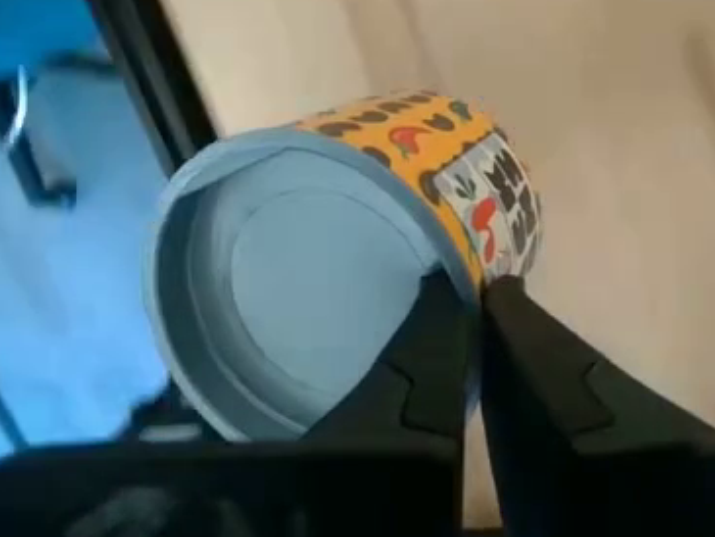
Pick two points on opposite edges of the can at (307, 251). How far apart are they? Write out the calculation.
Actual size: about 7.6 cm
Opposite edges: (165, 355), (491, 120)
Size in pixels = sqrt((491 - 165)^2 + (355 - 120)^2) = 402 px
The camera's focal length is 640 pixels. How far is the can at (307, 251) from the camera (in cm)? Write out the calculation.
Depth = focal length * actual size / size in pixels = 640 * 7.6 / 402 = 12.1 cm
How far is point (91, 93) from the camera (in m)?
1.15
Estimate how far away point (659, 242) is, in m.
0.21
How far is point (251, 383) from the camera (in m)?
0.12
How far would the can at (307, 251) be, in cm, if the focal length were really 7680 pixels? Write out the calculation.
Depth = focal length * actual size / size in pixels = 7680 * 7.6 / 402 = 145.2 cm
